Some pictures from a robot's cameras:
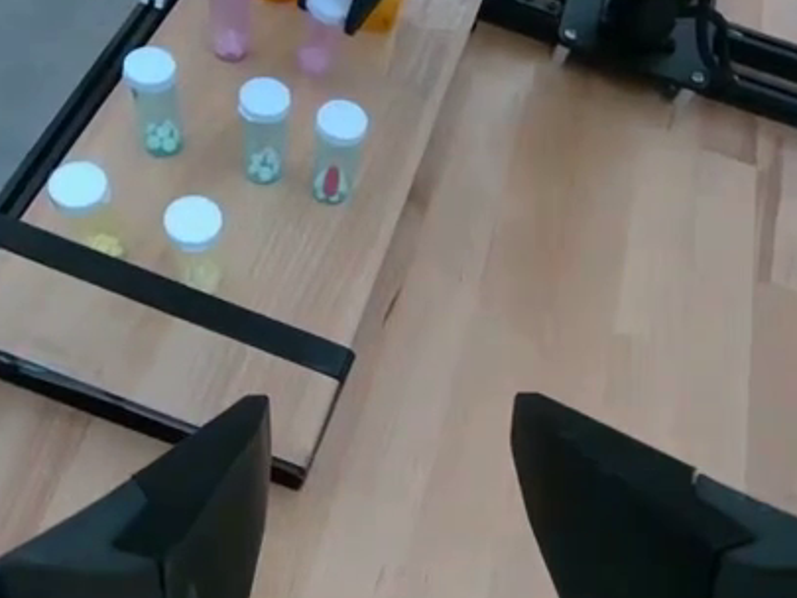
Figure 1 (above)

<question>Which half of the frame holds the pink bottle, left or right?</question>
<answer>left</answer>
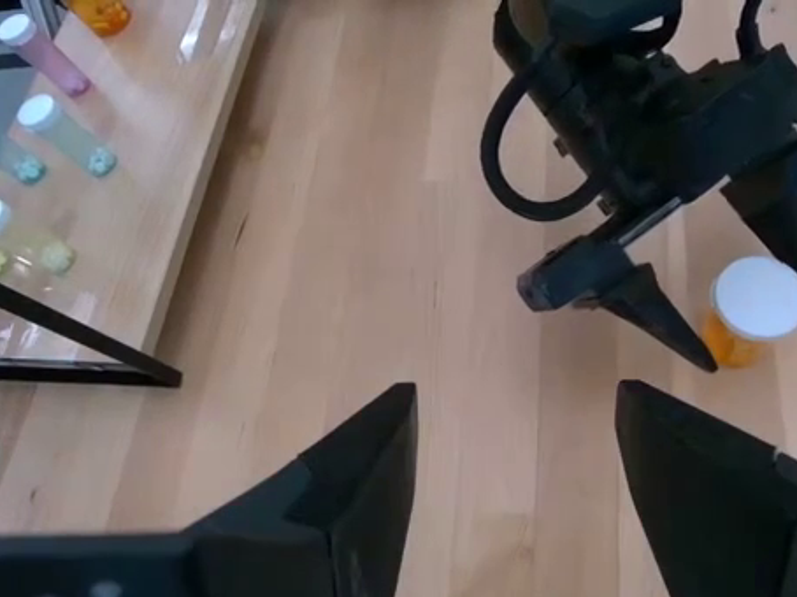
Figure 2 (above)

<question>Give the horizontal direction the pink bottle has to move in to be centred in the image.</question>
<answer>right</answer>
